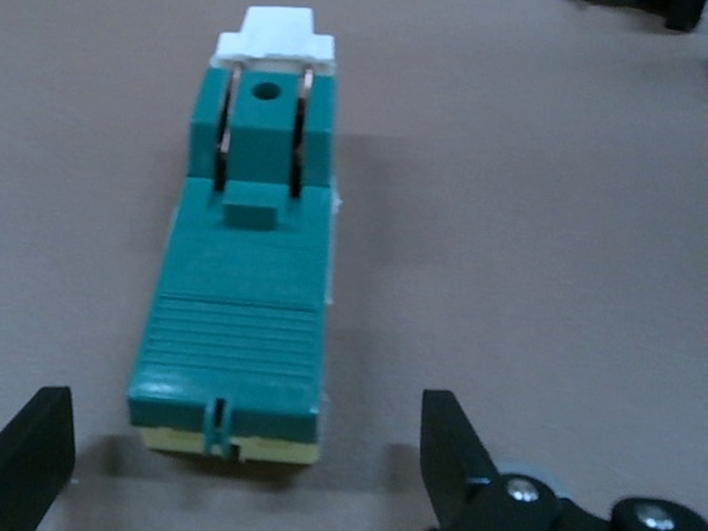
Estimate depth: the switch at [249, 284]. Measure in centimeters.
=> 15.0cm
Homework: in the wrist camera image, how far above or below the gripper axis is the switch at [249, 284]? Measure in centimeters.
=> up by 4.2cm
